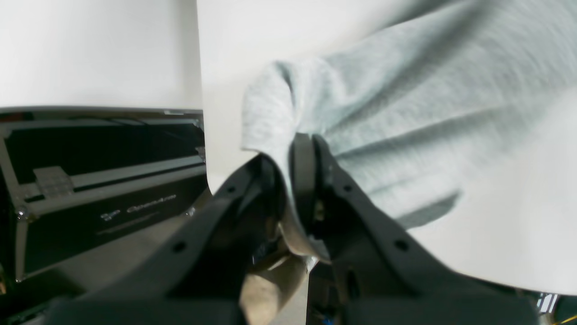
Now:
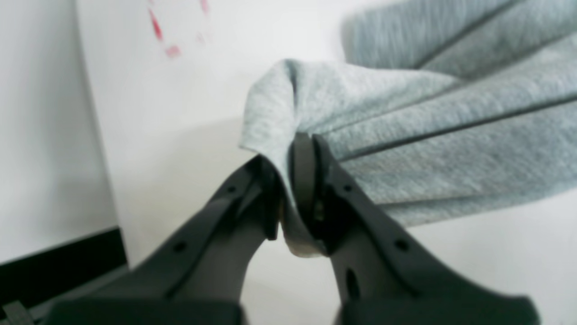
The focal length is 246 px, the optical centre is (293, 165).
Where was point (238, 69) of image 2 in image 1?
out of view
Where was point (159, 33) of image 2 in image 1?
out of view
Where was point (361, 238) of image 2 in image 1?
on the gripper
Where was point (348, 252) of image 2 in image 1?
on the gripper
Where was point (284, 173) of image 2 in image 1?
moved
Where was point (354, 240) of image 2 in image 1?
on the gripper
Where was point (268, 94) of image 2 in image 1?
moved
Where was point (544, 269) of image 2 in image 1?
out of view
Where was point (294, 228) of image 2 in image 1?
on the gripper
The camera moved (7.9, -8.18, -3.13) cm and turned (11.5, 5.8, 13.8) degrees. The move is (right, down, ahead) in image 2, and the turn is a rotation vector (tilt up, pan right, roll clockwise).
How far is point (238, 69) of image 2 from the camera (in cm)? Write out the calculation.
Same point in image 1: out of view, so can't triangulate
Estimated depth ≈ 26.3 cm
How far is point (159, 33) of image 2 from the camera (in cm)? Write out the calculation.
Same point in image 1: out of view, so can't triangulate
Estimated depth ≈ 30.0 cm
